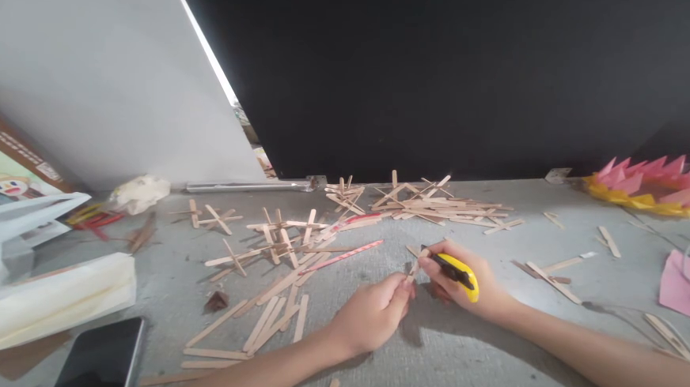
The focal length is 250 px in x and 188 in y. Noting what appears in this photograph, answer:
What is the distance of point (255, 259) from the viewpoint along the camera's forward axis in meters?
0.437

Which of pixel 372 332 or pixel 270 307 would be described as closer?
pixel 372 332

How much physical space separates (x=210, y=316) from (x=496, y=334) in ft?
1.268

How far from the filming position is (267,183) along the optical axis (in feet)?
2.058

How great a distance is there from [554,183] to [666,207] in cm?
19.3

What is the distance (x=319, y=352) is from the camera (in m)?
0.235

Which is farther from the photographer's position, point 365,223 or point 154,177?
point 154,177

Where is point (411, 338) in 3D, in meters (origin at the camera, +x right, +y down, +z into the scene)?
(0.083, 0.243, 0.276)

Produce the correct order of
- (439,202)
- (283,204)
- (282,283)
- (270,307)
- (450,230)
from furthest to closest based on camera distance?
(283,204), (439,202), (450,230), (282,283), (270,307)

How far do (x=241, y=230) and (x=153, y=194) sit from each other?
288 mm

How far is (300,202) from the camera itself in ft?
1.922

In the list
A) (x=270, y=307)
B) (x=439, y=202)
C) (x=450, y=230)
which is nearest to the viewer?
(x=270, y=307)

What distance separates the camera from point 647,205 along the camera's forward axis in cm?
43.6

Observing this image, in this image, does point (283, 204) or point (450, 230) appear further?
point (283, 204)

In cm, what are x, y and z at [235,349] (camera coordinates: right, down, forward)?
(-13.8, 26.2, 29.4)

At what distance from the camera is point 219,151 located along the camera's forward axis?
0.598 m

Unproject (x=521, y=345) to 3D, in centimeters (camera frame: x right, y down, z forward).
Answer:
(21.3, 24.3, 25.1)

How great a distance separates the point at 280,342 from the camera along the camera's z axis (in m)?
0.295

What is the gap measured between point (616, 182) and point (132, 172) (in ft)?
3.457

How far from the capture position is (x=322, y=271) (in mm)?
393

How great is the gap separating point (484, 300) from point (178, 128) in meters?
0.690

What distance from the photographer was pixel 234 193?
25.74 inches

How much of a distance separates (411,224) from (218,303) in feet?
1.187
